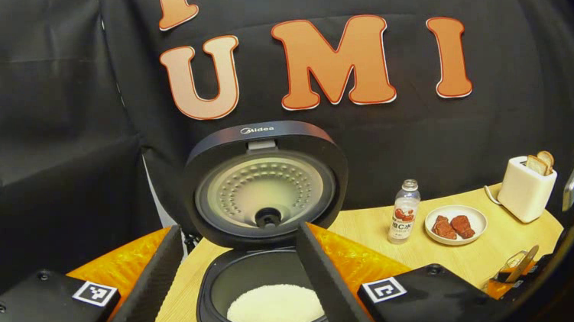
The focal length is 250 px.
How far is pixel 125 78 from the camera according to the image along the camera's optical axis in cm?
77.8

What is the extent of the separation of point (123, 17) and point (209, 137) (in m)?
0.957

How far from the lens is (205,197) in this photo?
33.9cm

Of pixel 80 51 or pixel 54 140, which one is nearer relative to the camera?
pixel 54 140

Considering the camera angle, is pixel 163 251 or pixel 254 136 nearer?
pixel 163 251

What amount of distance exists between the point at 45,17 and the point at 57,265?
1024 mm

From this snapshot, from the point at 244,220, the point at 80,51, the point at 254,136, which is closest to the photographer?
the point at 254,136

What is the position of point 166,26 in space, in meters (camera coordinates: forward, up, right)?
(0.696, 0.571, -0.434)

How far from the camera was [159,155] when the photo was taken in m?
0.934

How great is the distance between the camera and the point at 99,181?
688 millimetres

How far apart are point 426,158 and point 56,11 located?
148.9cm

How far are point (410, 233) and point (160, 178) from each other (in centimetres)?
99.3

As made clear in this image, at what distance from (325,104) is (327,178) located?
437 millimetres

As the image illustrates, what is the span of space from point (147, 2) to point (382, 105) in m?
0.989

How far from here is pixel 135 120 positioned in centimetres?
85.6

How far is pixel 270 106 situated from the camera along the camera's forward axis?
29.91 inches

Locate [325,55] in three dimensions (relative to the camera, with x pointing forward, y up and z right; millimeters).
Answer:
(656, 346, 129)

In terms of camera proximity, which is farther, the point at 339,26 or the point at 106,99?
the point at 106,99

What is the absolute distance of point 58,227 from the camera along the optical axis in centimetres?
49.5

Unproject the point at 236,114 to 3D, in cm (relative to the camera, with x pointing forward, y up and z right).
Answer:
(79.1, 17.6, -16.8)

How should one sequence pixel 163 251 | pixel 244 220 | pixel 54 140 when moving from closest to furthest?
pixel 163 251 → pixel 244 220 → pixel 54 140

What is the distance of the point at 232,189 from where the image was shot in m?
0.345

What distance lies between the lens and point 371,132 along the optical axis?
0.722 m
